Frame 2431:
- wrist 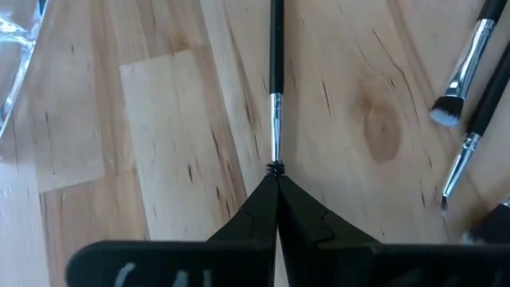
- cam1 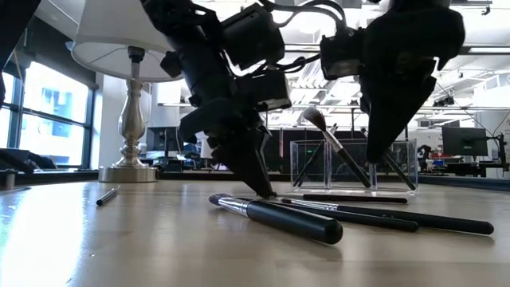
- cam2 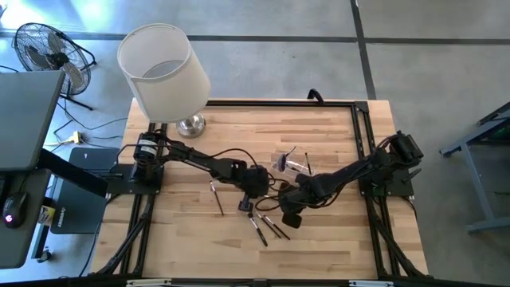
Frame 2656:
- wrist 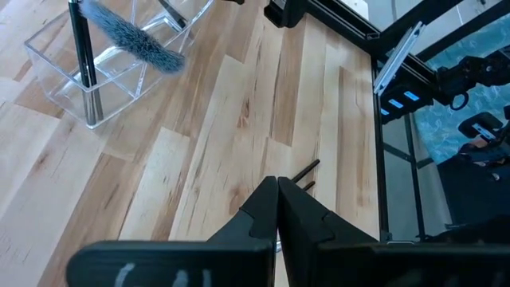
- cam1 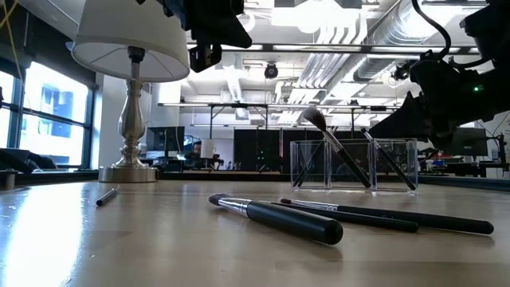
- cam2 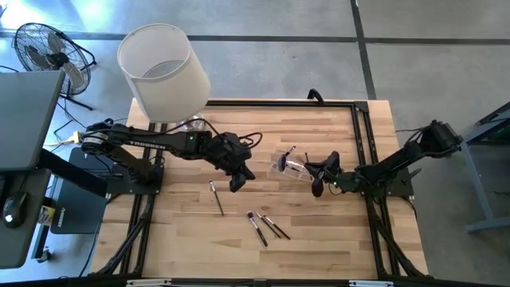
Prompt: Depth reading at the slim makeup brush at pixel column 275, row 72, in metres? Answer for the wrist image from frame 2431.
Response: 0.115

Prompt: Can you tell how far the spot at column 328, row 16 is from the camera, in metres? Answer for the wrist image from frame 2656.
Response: 0.511

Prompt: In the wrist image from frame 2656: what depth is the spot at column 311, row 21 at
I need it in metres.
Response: 0.506

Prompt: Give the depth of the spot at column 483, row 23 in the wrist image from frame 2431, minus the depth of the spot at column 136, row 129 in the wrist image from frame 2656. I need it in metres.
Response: -0.160

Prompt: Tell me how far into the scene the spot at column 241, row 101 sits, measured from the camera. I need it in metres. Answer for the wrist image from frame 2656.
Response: 0.358

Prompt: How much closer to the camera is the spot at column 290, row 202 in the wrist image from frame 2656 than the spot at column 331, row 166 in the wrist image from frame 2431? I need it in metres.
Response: 0.031

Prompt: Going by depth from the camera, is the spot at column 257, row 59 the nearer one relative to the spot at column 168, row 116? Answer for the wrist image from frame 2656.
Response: No

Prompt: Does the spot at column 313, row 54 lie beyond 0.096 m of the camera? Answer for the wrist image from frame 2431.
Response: Yes

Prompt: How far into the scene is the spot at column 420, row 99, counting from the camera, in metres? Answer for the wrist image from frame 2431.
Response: 0.117

